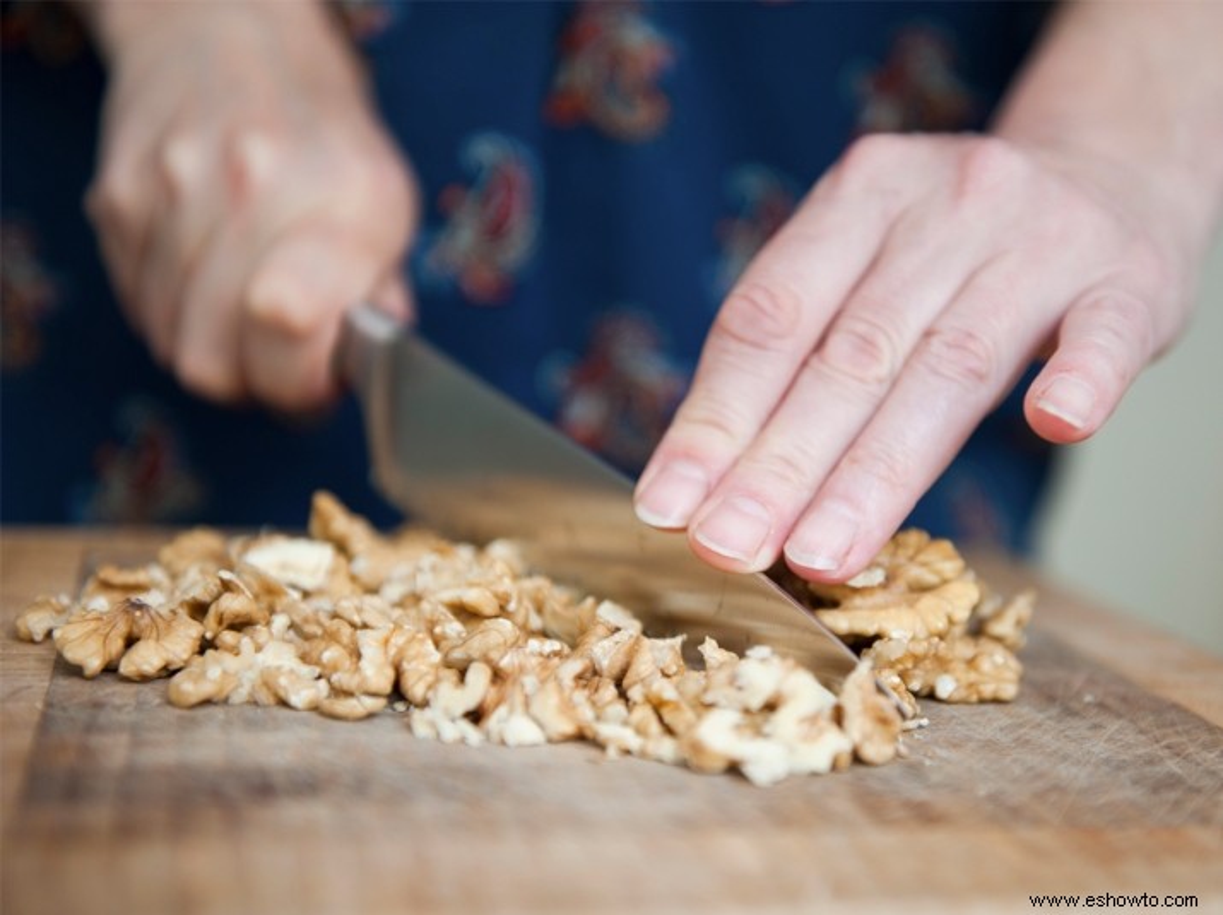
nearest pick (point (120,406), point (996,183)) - point (996,183)
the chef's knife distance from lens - 52.3 cm
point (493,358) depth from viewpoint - 66.1 cm
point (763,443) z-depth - 47.6 cm
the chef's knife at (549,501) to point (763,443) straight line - 7.0 cm
